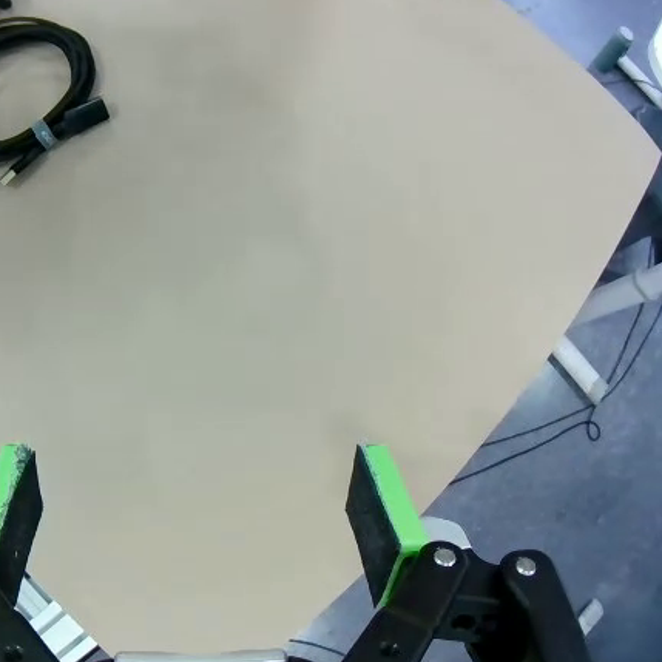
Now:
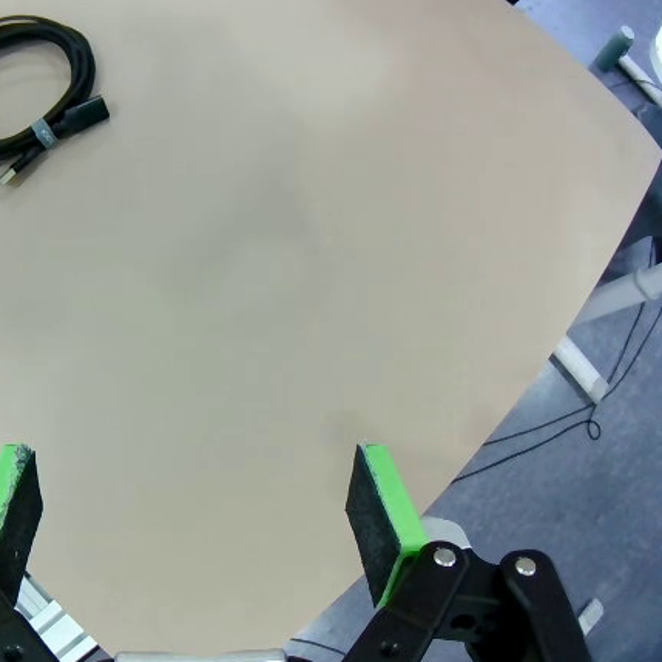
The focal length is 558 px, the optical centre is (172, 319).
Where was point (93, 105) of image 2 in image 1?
[92, 107]
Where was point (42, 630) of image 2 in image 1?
[42, 630]
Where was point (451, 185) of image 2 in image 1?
[450, 187]
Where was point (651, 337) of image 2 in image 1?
[651, 337]
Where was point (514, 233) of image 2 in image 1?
[513, 234]
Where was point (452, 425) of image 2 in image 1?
[452, 425]
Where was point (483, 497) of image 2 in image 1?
[483, 498]
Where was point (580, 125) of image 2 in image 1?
[579, 127]
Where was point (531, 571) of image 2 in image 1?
on the gripper
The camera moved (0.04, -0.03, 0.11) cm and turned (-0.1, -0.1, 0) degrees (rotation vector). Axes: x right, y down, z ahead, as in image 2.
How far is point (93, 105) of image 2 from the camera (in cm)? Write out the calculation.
Match in image 1: (92, 107)
Lens distortion: too large to triangulate
Estimated depth ≈ 38.3 cm
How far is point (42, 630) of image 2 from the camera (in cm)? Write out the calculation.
Match in image 1: (42, 630)
Lens distortion: too large to triangulate
Estimated depth ≈ 48.4 cm
